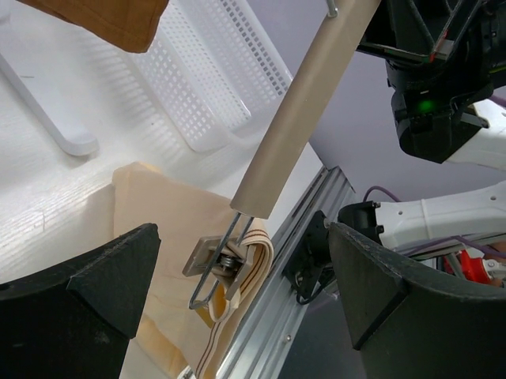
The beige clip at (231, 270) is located 2.3 cm from the end effector's fingertips.
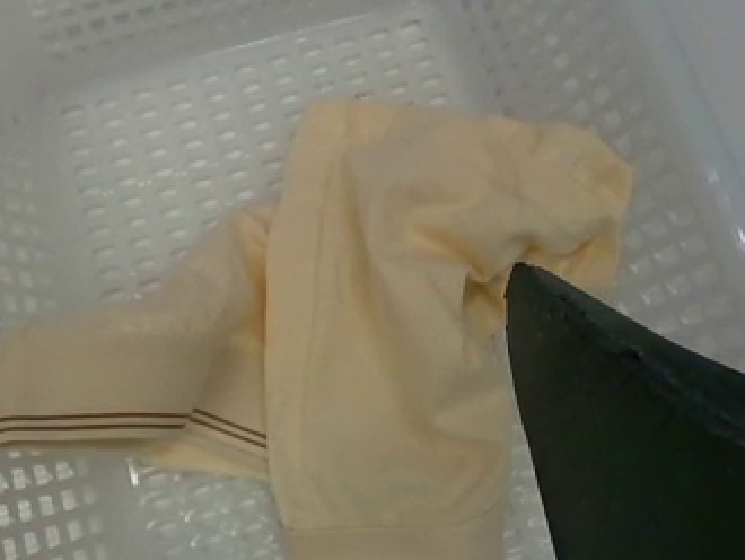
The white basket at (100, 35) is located 24.9 cm from the end effector's fingertips.
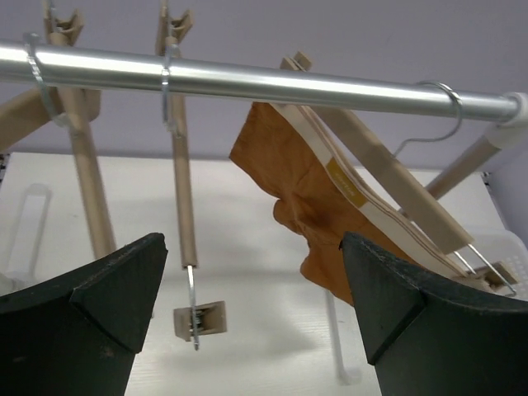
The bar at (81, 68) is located 12.1 cm from the end effector's fingertips.
